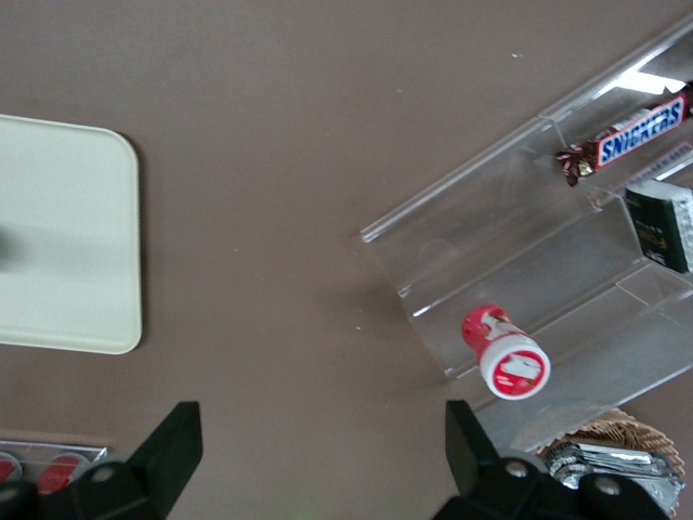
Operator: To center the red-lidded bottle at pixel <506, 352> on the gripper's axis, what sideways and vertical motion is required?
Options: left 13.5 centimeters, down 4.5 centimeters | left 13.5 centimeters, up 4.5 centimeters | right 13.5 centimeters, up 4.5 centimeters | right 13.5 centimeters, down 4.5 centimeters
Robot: right 13.5 centimeters, down 4.5 centimeters
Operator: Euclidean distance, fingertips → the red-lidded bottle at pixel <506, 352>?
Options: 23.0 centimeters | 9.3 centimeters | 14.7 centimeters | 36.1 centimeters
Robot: 23.0 centimeters
